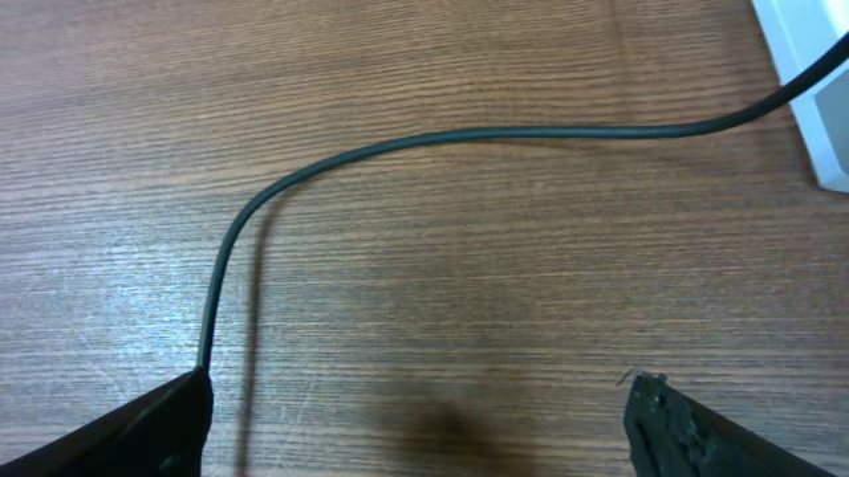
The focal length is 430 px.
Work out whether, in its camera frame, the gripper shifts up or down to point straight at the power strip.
up
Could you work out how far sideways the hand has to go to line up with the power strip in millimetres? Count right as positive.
+123
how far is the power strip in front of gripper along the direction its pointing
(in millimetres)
82
